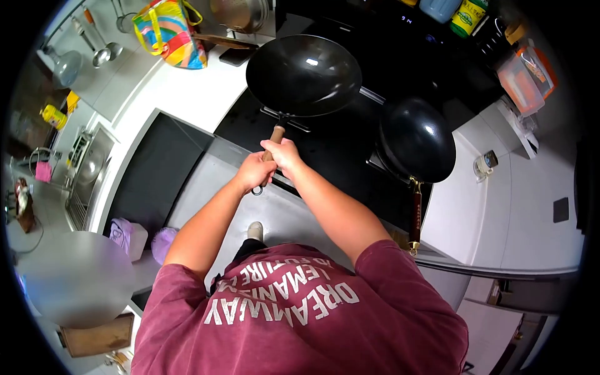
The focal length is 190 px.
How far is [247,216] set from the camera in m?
1.390

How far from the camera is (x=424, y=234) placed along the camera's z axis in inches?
24.33

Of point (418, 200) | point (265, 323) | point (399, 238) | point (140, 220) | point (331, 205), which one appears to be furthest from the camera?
point (140, 220)

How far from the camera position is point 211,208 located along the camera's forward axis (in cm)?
33.8

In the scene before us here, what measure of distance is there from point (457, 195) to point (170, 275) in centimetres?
107.1

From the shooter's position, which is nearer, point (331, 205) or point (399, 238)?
point (331, 205)

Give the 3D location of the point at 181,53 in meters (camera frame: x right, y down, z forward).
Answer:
(-0.506, -0.585, 0.580)

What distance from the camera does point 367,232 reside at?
32.2 centimetres

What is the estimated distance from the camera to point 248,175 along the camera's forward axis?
39.5 centimetres

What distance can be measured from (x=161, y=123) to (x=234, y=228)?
3.206ft

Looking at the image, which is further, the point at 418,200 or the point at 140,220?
the point at 140,220

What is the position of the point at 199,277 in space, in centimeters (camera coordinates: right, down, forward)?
(-17.1, 16.1, 27.9)

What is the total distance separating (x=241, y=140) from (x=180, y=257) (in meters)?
0.490

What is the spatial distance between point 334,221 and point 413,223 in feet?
0.804

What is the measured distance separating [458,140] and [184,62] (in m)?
1.359

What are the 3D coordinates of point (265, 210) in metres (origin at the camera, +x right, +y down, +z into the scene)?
(-0.226, 0.181, 1.402)

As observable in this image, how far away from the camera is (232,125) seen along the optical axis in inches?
26.21

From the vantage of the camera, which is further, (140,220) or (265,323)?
(140,220)

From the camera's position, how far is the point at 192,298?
209 millimetres

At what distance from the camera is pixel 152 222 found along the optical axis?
1.081 meters

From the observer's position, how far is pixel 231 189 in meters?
0.374

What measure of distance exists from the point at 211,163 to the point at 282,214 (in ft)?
2.251

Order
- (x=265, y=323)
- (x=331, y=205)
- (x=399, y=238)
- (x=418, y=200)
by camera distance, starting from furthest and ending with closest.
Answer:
(x=399, y=238) → (x=418, y=200) → (x=331, y=205) → (x=265, y=323)
